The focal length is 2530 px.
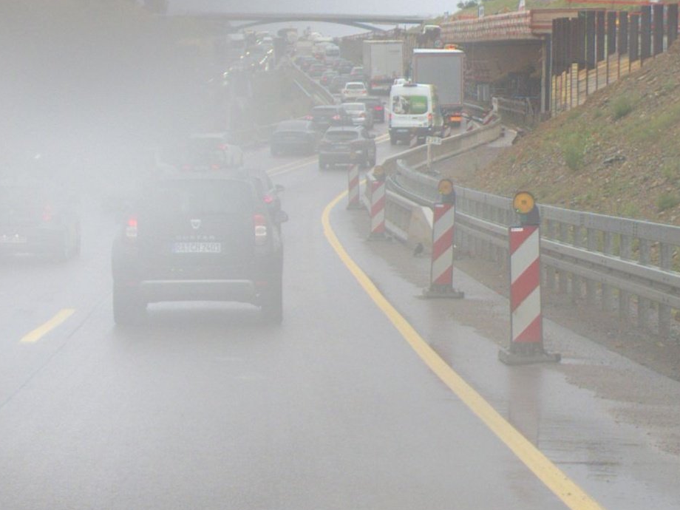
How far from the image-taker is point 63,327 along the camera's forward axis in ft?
85.6

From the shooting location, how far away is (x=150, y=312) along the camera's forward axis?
2584cm

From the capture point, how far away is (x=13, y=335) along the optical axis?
25620 millimetres

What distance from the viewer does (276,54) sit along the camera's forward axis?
25.9m
